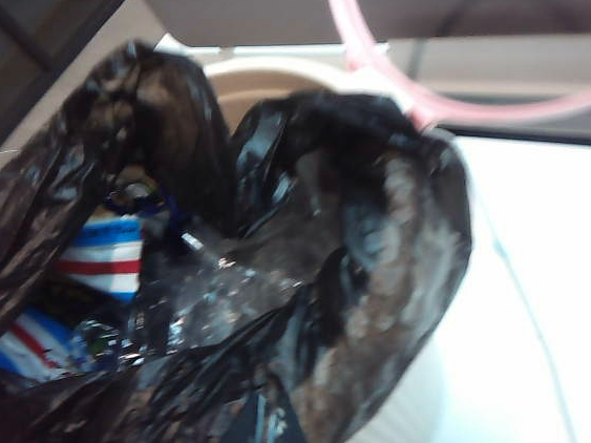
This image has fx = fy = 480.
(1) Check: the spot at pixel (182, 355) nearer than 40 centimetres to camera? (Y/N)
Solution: Y
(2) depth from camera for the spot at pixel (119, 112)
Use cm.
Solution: I'd estimate 18.4 centimetres.
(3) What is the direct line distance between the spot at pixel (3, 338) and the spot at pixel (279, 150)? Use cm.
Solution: Somewhere around 14.4 centimetres.
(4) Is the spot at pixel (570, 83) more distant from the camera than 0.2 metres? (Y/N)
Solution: Y
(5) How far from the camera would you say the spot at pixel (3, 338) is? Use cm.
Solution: Maybe 21.2 centimetres.
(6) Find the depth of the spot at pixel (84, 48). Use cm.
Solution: Around 274.3 centimetres.
